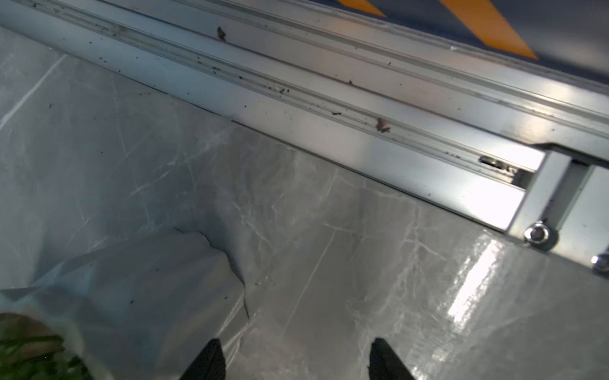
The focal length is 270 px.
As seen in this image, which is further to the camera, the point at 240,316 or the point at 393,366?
the point at 240,316

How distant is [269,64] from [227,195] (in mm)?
76

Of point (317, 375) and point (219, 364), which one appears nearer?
point (219, 364)

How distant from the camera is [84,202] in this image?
0.186 metres

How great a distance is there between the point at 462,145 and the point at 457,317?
80 mm

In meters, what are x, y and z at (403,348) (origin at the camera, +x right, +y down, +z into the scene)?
(0.051, 0.077, 0.141)

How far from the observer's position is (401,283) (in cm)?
13.9

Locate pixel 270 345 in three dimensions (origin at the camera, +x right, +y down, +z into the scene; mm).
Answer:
(-21, 86, 159)

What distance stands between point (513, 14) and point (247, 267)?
0.560 ft

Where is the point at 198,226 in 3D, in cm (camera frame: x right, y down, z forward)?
(-6.5, 2.1, 16.3)

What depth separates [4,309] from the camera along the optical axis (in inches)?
3.46

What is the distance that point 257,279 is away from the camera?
15.7 centimetres

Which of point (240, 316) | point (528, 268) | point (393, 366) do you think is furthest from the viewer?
point (240, 316)

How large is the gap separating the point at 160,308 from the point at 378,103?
0.453 ft

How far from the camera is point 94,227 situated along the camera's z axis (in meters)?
0.185

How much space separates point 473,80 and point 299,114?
101 mm

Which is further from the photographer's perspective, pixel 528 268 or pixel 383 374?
pixel 528 268

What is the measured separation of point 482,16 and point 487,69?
0.036m

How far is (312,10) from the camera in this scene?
181 mm

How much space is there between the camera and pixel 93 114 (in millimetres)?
177

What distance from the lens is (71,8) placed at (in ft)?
0.633

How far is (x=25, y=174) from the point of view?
199mm

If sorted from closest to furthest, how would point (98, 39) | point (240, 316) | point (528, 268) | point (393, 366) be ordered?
point (393, 366) < point (528, 268) < point (240, 316) < point (98, 39)
